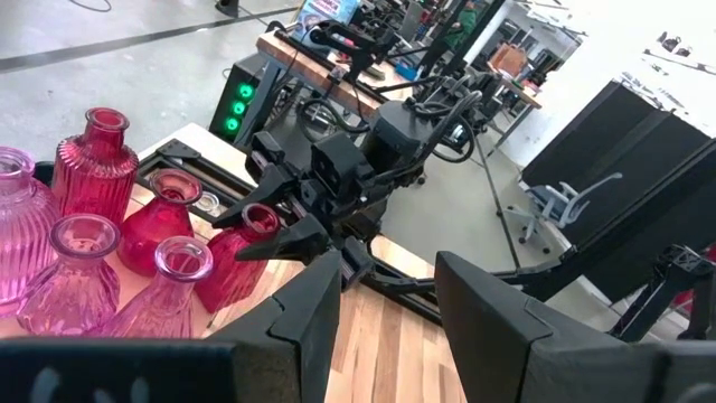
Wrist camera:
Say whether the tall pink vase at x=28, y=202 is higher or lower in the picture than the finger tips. Higher.
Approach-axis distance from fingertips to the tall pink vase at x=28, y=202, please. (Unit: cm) 12.8 cm.
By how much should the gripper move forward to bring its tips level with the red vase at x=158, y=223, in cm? 21.5 cm.
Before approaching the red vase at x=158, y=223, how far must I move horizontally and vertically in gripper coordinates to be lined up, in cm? 20.1 cm to the left, 7.6 cm down.
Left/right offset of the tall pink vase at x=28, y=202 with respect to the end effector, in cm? 23.2 cm to the left.
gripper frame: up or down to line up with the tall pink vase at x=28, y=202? Down.
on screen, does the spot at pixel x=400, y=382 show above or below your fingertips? Below.
